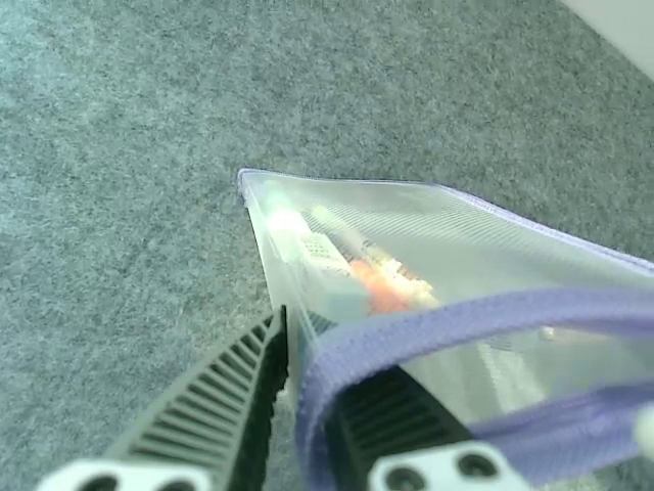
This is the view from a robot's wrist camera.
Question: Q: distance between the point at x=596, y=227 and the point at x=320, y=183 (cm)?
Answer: 22.4 cm

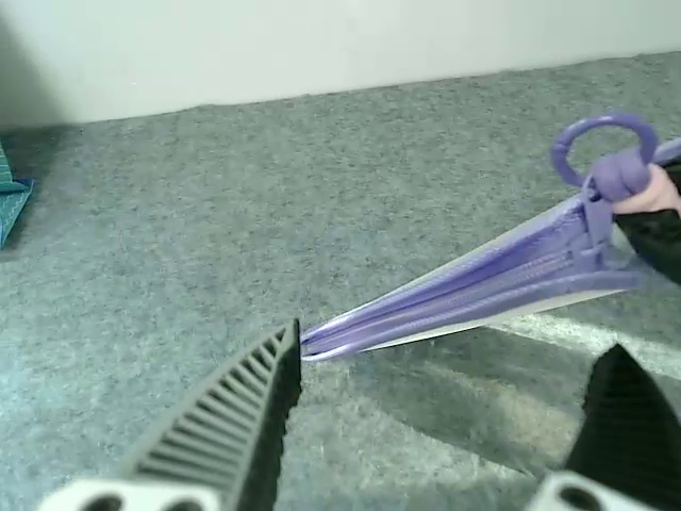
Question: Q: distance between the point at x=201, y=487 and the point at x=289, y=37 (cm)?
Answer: 44.8 cm

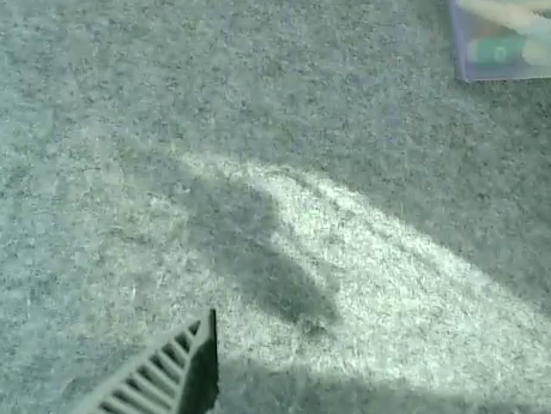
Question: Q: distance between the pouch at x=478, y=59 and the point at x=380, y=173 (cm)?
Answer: 14.7 cm

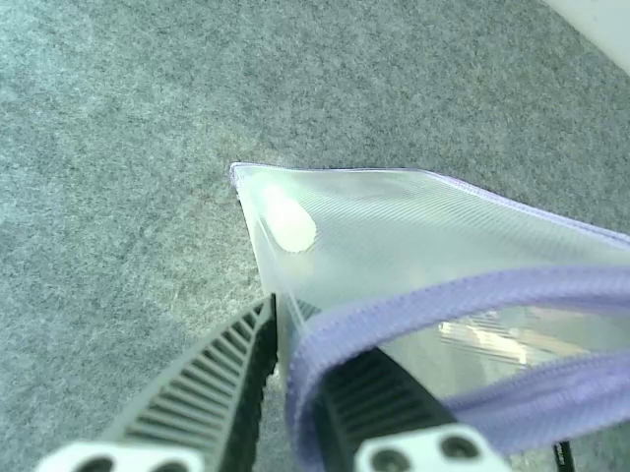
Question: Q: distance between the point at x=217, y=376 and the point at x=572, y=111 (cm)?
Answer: 38.7 cm

